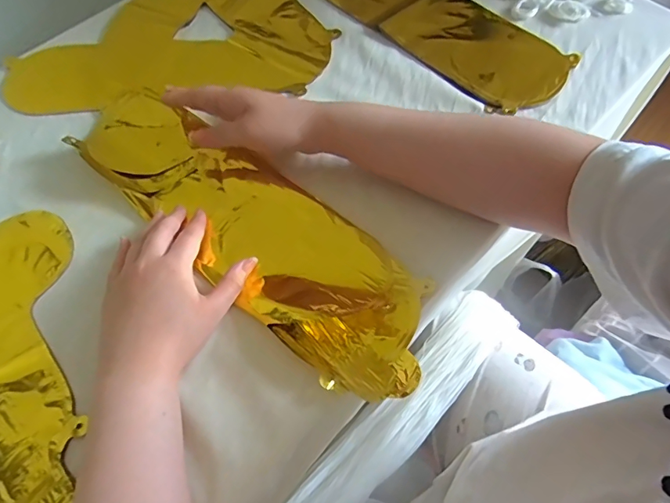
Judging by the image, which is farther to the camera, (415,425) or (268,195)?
(415,425)

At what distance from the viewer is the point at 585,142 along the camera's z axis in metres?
0.346

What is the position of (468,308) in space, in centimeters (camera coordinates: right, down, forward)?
(18.3, 7.8, 61.2)

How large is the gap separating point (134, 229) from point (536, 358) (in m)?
0.501

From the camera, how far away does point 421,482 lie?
59.6 centimetres

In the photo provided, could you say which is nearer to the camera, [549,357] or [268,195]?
[268,195]

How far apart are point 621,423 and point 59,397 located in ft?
1.354

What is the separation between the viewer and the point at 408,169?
40.4 cm

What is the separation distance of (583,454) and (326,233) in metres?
0.259

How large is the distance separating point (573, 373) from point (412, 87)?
16.39 inches

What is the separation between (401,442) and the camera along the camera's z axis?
54.0 centimetres

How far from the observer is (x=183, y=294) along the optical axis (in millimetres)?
356

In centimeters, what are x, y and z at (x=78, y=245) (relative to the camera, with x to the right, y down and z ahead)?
(-23.9, -0.5, 41.7)

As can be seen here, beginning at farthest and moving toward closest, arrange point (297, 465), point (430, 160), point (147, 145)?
point (147, 145) > point (430, 160) > point (297, 465)

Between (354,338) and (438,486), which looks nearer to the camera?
(354,338)

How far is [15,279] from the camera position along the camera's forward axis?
0.405m

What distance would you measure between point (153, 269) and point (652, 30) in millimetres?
634

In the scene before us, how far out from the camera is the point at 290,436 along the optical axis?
1.138 feet

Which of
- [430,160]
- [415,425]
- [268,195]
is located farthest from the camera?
[415,425]

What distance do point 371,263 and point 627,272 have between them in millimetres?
190

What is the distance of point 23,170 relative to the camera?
46.4 centimetres

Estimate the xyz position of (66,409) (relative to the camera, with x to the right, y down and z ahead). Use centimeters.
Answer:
(-21.1, 12.4, 35.1)

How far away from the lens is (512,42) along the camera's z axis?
515mm
